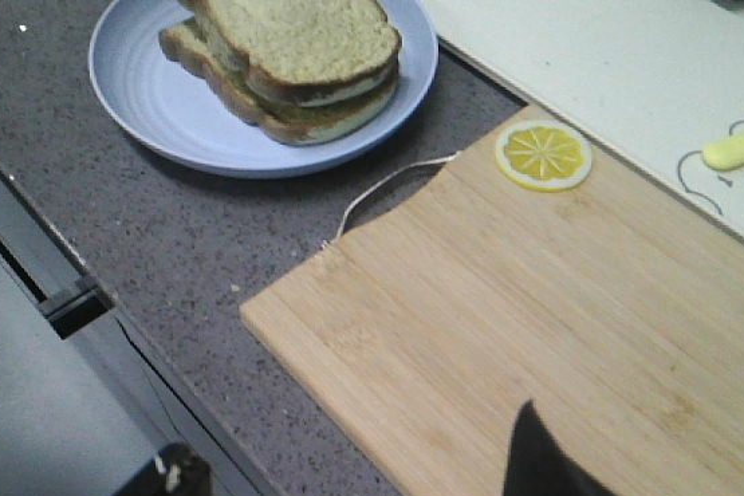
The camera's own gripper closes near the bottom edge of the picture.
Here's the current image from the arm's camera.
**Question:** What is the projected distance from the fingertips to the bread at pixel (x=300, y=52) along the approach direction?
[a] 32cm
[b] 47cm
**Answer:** a

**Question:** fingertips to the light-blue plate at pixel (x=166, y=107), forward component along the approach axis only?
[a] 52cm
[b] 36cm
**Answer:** b

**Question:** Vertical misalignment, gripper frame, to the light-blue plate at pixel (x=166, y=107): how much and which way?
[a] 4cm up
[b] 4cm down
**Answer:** a

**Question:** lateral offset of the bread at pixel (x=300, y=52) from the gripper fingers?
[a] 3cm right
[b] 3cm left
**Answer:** b

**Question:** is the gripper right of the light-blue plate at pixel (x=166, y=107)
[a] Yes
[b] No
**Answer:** a

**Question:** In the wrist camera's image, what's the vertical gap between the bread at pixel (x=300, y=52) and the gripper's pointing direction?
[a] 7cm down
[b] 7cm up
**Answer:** b

